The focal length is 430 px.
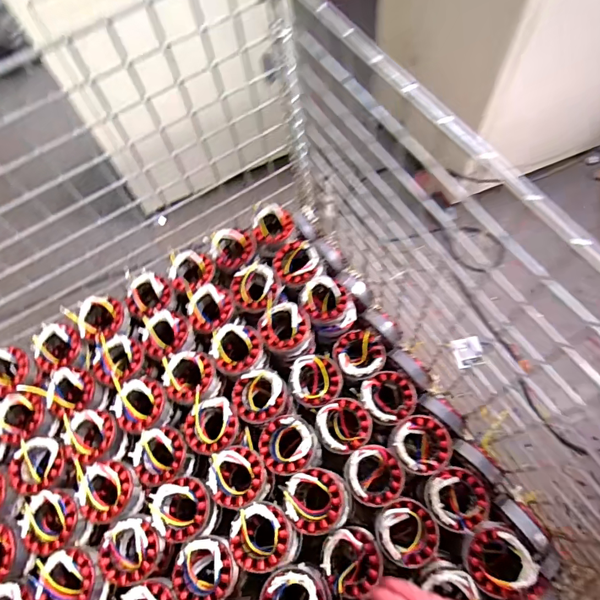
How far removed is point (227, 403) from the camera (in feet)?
2.250

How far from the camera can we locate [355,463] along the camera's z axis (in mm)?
663

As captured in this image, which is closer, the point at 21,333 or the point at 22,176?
the point at 22,176

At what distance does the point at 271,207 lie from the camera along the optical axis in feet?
2.723

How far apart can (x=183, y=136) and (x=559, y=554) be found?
2.804 feet

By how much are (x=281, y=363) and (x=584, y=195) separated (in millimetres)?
1081

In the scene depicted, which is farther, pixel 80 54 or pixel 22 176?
pixel 22 176

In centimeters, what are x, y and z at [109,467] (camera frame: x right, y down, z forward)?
(-29.0, 25.5, 65.7)

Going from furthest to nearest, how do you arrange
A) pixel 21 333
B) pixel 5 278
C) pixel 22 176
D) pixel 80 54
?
pixel 21 333, pixel 5 278, pixel 22 176, pixel 80 54

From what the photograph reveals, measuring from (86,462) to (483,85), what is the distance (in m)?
1.073

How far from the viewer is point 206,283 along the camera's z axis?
77.7 centimetres

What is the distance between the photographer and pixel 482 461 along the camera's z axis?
2.189 feet

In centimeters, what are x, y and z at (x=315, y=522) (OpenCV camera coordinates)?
(2.1, 31.3, 60.7)

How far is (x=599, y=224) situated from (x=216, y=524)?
1.239 meters

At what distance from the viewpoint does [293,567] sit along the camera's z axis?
590 mm

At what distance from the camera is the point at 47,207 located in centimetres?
59.2

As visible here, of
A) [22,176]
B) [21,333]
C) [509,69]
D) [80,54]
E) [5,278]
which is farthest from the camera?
[509,69]

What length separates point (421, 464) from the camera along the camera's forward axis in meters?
0.652

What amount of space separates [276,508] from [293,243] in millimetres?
452

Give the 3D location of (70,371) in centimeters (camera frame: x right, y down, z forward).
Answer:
(-38.9, 12.2, 73.1)

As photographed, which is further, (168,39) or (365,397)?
(365,397)

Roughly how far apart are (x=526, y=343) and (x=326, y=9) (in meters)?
0.391

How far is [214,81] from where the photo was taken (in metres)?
0.597
